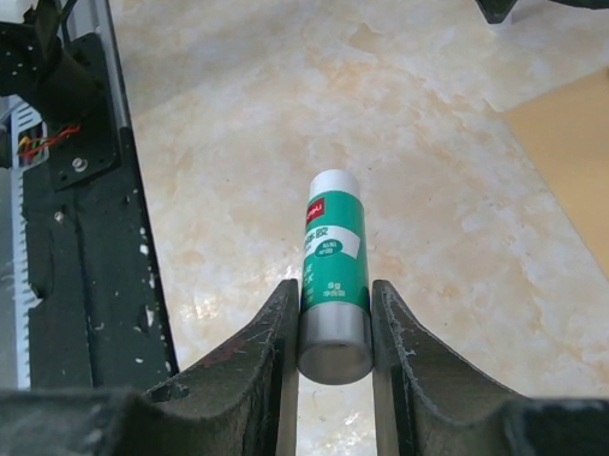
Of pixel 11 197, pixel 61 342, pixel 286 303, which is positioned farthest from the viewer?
pixel 11 197

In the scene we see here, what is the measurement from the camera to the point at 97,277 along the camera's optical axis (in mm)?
461

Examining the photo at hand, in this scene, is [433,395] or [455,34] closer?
[433,395]

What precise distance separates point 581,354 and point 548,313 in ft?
0.106

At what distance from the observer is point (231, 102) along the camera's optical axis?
0.504 meters

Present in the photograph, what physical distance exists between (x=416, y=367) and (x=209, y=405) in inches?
1.35

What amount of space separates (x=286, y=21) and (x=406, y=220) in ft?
0.862

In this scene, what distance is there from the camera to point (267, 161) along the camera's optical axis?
1.511 feet

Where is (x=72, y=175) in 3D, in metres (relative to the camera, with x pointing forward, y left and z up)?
(0.513, 0.218, 0.050)

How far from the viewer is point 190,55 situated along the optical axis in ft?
1.808

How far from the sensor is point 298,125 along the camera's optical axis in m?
0.466

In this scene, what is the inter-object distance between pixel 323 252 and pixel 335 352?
3.0 cm

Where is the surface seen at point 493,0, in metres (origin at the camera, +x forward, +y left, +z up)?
(0.402, -0.152, 0.183)

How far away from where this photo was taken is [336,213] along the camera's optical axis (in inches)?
6.26

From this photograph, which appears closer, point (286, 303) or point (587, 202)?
point (286, 303)

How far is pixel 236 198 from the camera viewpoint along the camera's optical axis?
0.455 metres

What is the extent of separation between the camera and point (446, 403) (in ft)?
0.220

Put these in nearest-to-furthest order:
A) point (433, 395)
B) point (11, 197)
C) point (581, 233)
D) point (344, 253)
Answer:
1. point (433, 395)
2. point (344, 253)
3. point (581, 233)
4. point (11, 197)

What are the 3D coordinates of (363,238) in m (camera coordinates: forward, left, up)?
(0.158, -0.018, -0.003)

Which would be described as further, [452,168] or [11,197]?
[11,197]

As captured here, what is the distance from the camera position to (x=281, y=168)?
452 mm

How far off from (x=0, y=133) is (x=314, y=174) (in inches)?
14.35

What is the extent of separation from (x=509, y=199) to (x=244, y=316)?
219mm
